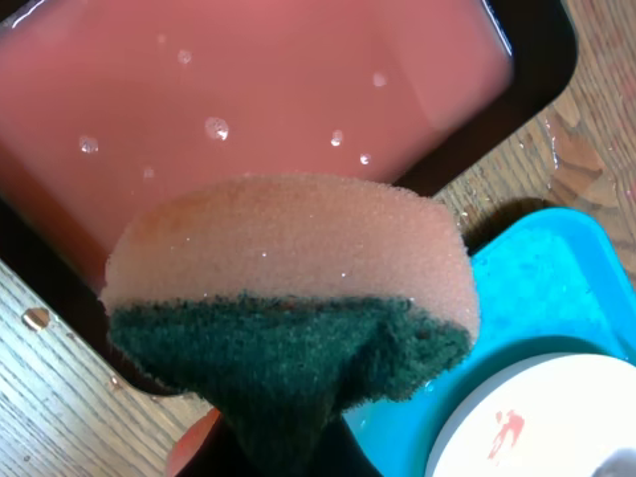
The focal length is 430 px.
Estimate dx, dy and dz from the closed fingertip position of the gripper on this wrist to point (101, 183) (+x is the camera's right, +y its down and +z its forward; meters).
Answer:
(-0.097, -0.061, 0.109)

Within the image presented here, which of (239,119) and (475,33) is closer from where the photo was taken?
(239,119)

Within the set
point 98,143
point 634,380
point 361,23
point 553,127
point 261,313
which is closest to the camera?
point 261,313

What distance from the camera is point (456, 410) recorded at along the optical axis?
293mm

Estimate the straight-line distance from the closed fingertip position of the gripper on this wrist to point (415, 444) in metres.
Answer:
0.234

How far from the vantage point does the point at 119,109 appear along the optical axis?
0.653 ft

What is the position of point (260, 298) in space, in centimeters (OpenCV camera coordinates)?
(-0.8, 0.9, 6.1)

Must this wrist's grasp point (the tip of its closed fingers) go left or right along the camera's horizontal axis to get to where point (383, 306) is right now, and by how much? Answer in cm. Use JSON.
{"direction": "right", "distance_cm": 1.9}

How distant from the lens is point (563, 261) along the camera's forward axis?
29.0 centimetres

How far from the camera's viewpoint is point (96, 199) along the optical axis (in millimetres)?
205

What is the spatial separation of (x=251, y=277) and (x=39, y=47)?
0.631ft

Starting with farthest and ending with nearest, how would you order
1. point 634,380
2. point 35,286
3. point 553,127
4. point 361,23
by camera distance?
point 634,380, point 553,127, point 361,23, point 35,286

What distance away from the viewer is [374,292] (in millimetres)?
65

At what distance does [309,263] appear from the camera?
0.211 feet

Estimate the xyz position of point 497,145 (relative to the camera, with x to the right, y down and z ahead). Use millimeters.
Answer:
(87, -46, 218)

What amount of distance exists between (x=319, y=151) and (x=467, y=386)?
0.603ft

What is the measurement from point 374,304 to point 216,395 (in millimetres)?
28

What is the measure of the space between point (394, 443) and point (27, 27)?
0.310 meters

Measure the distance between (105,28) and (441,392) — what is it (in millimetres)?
284

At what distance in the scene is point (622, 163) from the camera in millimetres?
292

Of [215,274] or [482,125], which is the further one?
[482,125]

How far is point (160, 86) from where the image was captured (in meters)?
0.202

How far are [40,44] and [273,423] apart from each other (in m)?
0.205

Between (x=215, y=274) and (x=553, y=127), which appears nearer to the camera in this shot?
(x=215, y=274)

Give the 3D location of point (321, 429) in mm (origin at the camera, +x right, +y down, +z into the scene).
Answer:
(0, 29, 64)

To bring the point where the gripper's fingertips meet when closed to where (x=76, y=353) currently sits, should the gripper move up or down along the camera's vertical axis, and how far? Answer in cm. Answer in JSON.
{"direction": "down", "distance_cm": 2.8}

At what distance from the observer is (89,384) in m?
0.227
